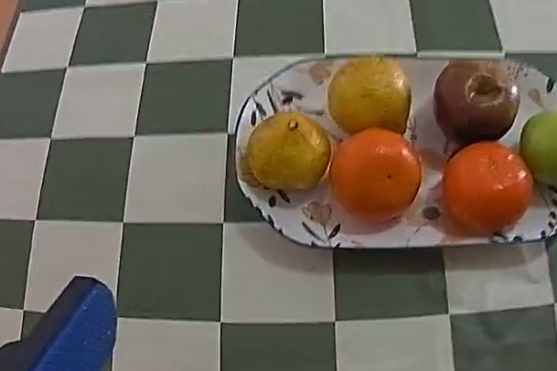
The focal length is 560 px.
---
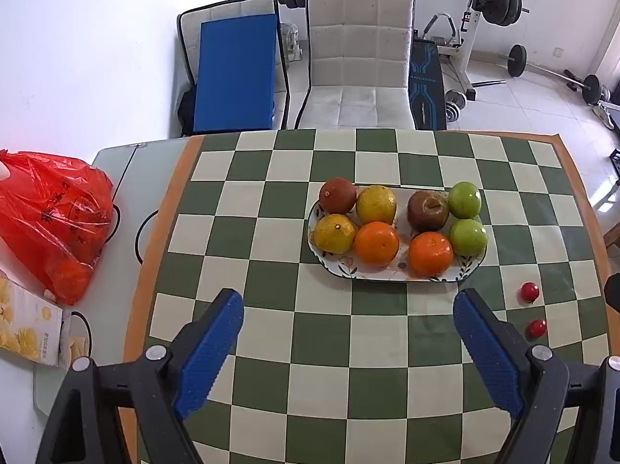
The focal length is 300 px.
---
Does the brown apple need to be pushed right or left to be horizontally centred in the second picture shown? Left.
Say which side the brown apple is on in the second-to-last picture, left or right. Right.
